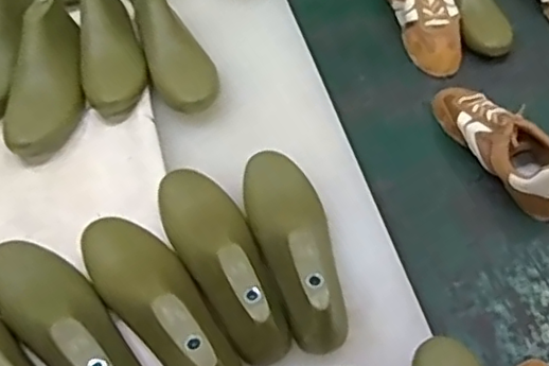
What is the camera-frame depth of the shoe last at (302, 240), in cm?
69.8
